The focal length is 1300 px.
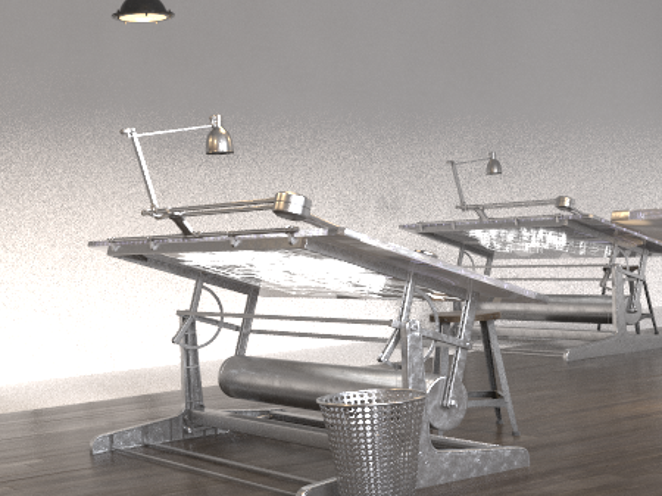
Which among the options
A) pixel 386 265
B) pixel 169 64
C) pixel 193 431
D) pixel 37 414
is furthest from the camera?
pixel 169 64

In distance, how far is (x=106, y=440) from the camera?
225 inches

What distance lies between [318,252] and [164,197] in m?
5.32

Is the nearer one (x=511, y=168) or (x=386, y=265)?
(x=386, y=265)

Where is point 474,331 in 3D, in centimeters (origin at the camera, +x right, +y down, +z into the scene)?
(106, 62, 955)

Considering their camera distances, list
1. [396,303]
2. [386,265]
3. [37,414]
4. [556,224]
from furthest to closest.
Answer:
[396,303] → [556,224] → [37,414] → [386,265]

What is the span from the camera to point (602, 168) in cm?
1185

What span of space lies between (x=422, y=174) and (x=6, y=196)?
3467 mm

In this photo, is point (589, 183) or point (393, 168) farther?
point (589, 183)

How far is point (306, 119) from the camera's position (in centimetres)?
1016

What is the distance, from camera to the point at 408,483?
4021 millimetres

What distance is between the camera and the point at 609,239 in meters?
8.35

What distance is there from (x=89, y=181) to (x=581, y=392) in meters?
4.12

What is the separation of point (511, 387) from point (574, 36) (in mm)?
5578

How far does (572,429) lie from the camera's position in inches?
216

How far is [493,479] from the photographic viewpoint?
452 cm

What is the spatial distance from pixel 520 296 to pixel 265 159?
559 cm

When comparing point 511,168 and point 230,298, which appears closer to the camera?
point 230,298

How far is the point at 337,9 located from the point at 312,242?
20.7ft

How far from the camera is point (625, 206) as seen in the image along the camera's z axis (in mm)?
12003

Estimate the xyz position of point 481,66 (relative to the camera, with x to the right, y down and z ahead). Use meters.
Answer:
(1.29, -1.54, 11.10)

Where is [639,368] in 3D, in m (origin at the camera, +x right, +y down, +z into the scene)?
(1.79, 0.70, 7.45)

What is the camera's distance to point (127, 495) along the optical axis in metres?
4.68
